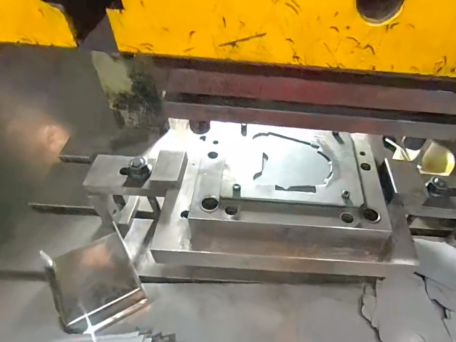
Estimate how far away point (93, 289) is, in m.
0.544
